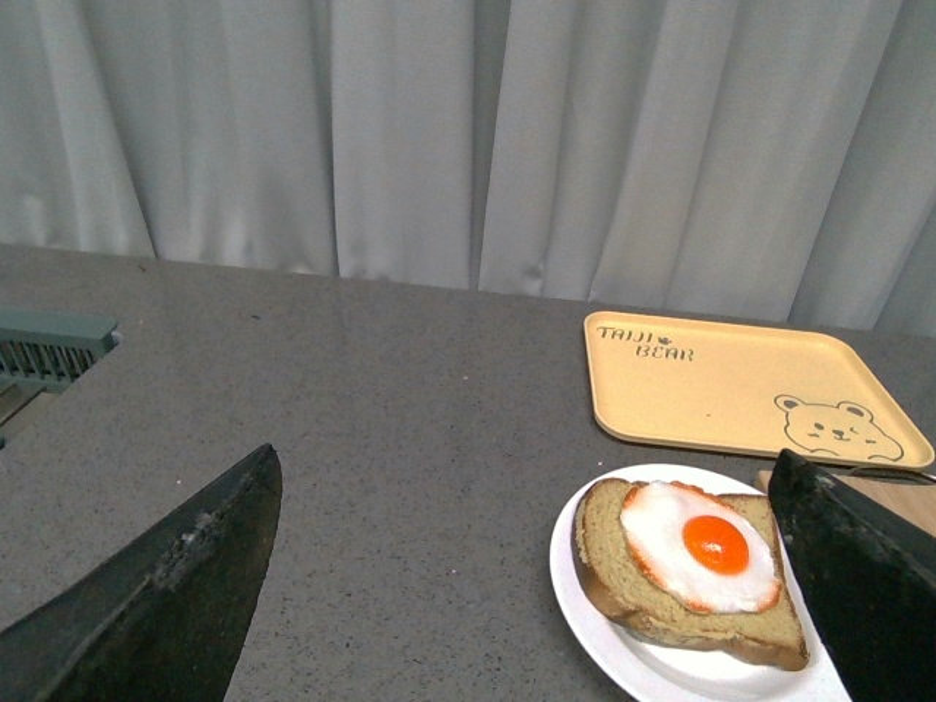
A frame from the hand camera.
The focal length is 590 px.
(1) Whether the plate near 651,672 is to the gripper's right. (yes/no)
Solution: Yes.
(2) Estimate the vertical offset, in the gripper's own frame, from the end-effector axis to the plate near 651,672.
Solution: Down: 25.0 centimeters.
(3) In this picture, how far from the camera is the plate near 651,672?
Solution: 32.8 centimeters.
